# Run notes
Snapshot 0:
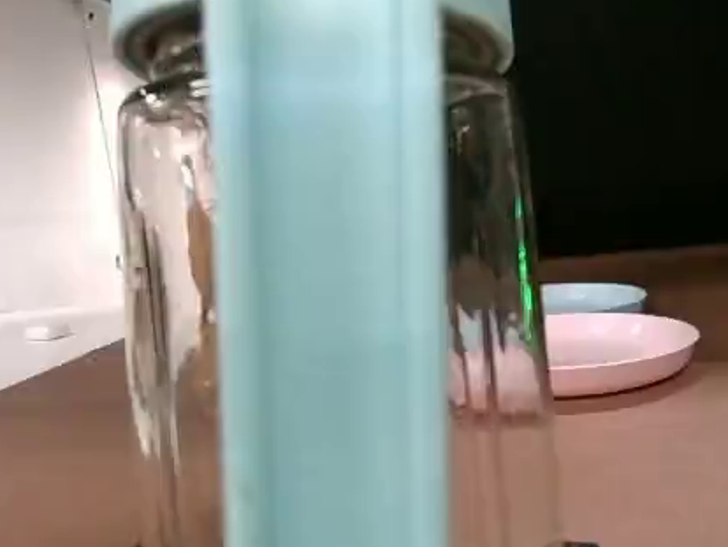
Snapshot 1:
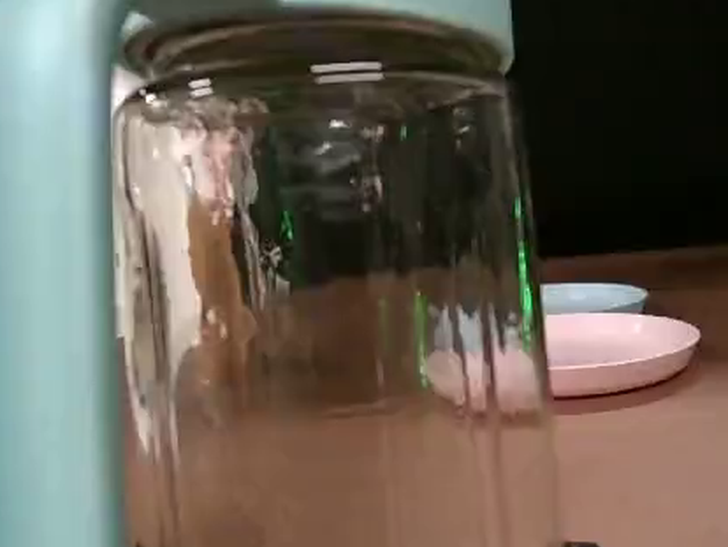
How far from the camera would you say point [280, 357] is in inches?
4 inches.
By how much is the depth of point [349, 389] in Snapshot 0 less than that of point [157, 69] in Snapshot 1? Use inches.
1 inch.
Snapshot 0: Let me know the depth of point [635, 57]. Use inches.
45 inches.
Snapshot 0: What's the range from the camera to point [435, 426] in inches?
3 inches.
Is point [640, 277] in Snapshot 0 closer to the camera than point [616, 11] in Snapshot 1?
Yes.
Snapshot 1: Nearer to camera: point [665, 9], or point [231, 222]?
Point [231, 222].
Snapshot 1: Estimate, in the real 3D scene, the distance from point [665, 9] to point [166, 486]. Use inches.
48 inches.
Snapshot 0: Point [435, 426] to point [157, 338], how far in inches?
2 inches.
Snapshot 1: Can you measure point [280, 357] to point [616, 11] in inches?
47 inches.
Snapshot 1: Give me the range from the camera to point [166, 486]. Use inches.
4 inches.
